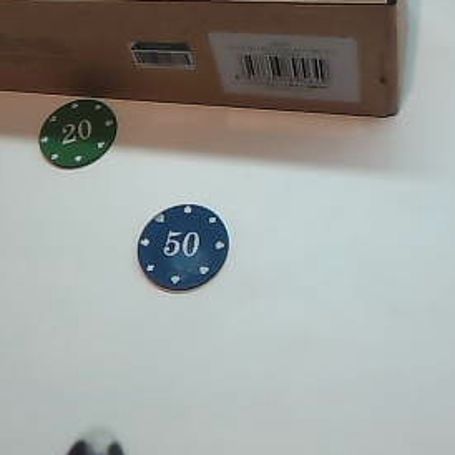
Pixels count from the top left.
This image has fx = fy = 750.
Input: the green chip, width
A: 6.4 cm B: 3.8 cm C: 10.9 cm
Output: B: 3.8 cm
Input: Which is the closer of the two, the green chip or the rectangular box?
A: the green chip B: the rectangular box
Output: B: the rectangular box
